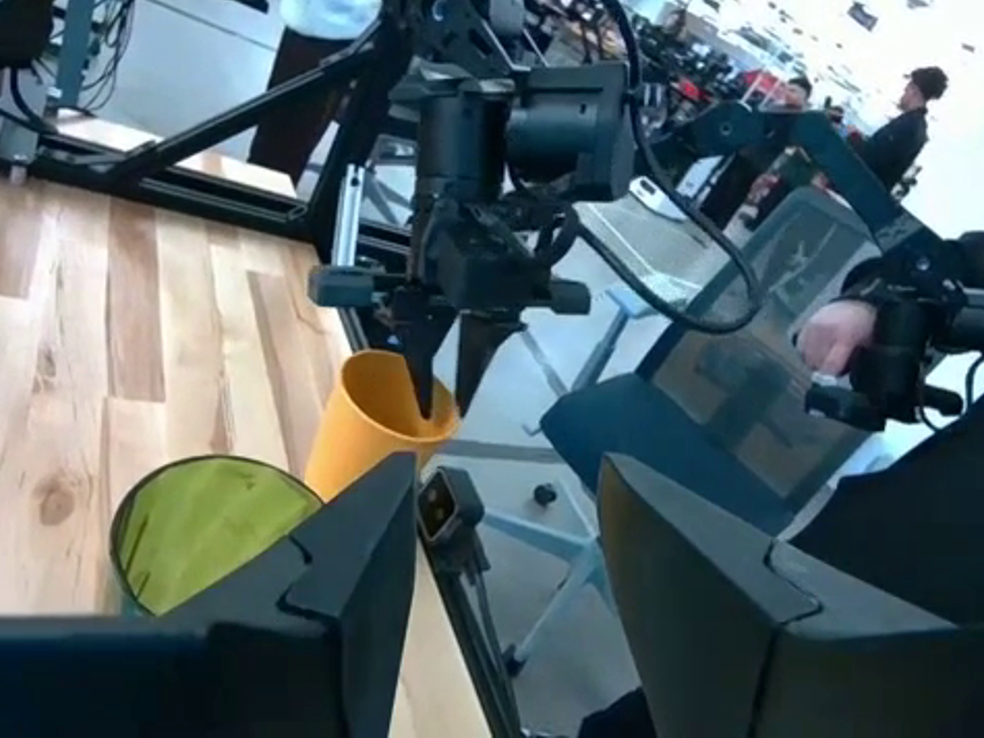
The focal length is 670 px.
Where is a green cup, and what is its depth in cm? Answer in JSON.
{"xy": [216, 506], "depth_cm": 28.5}
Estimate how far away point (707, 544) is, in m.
0.07
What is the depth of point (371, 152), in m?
0.78
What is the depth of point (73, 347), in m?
0.51
